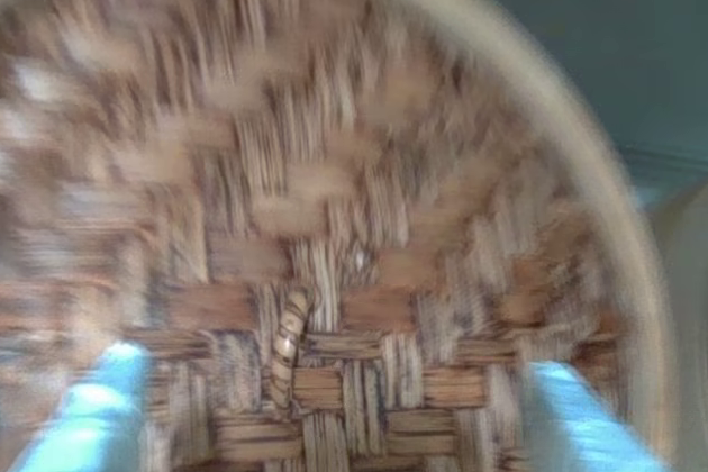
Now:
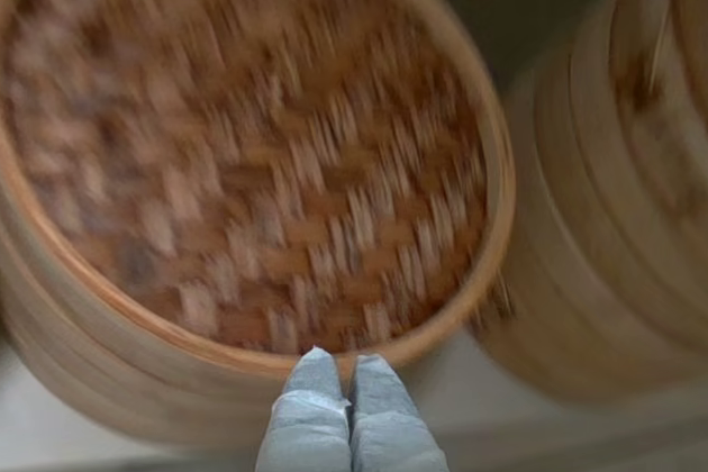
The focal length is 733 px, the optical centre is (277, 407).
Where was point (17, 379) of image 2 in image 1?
out of view
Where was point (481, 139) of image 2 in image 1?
[625, 390]
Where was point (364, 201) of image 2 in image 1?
out of view
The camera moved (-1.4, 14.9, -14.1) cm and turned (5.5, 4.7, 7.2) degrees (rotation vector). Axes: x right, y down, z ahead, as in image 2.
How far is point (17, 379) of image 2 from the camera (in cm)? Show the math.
In image 1: out of view, so can't triangulate
Depth by eye ~ 44.7 cm
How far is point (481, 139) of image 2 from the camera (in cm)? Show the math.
In image 1: (625, 390)
Lens distortion: small
With the camera's turn undone = (625, 390) rotated by (-5.5, -4.7, -7.2) degrees = (554, 421)
Parallax in y = 421 - 139 = 282 px
Pixels from centre = 421 - 407 = 14 px
Depth = (focal length * move down - pixels from centre * move ahead) / parallax = (733 * 14.9 - 14 * (-14.1)) / 282 = (10921.7 - (-197.4)) / 282 = 11119.1 / 282 = 39.4 cm
